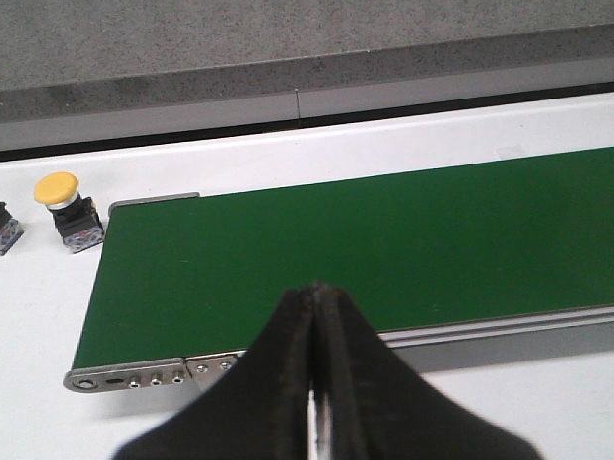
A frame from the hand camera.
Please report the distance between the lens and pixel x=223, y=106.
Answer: I'd say 21.8 inches.
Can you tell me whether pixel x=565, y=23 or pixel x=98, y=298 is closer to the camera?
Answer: Pixel x=98, y=298, it seems.
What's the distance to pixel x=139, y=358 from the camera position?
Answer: Somewhere near 12.9 inches.
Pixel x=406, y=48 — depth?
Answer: About 20.0 inches.
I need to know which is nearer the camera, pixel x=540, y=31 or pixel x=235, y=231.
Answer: Pretty sure it's pixel x=235, y=231.
